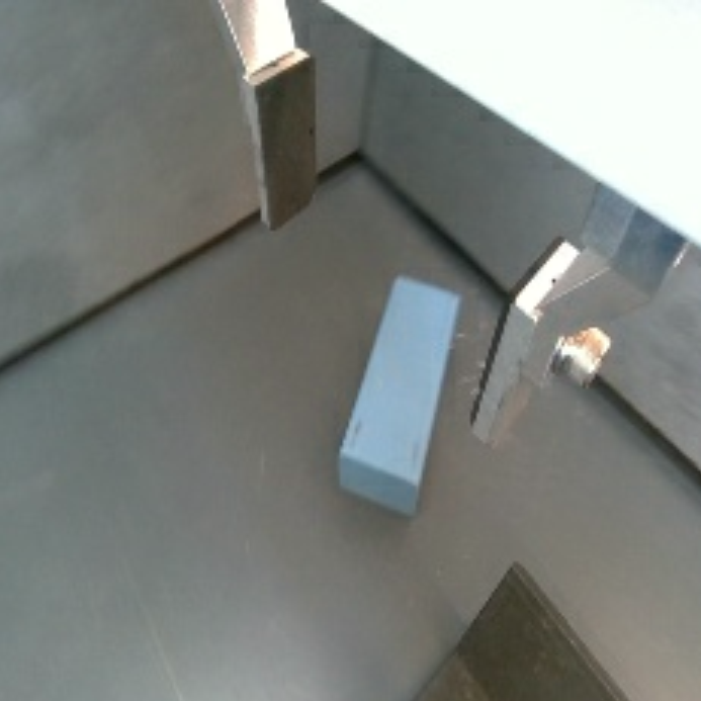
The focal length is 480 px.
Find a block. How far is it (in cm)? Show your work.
Position in the image: (383, 450)
Opposite edges: (363, 387), (437, 403)
Size in pixels = √((437 - 363)² + (403 - 387)²) = 76 px
Actual size ≈ 3.8 cm
Distance from the camera = focal length × actual size / size in pixels = 480 × 3.8 / 76 = 24.0 cm
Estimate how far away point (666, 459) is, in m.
0.259
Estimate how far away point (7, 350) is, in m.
0.277
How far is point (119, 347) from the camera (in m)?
0.291
